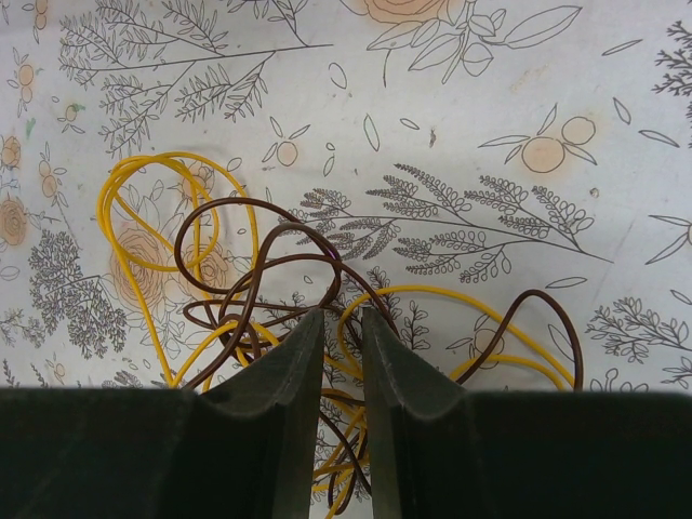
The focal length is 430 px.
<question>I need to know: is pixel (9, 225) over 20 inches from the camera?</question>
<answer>no</answer>
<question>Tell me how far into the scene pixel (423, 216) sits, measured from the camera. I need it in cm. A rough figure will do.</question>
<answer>14</answer>
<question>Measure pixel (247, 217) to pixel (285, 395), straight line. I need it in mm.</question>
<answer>110</answer>
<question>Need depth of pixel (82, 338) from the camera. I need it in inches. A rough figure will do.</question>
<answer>9</answer>
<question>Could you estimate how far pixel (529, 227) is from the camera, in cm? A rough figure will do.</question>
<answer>13</answer>
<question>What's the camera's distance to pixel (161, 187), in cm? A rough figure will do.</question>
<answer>19</answer>
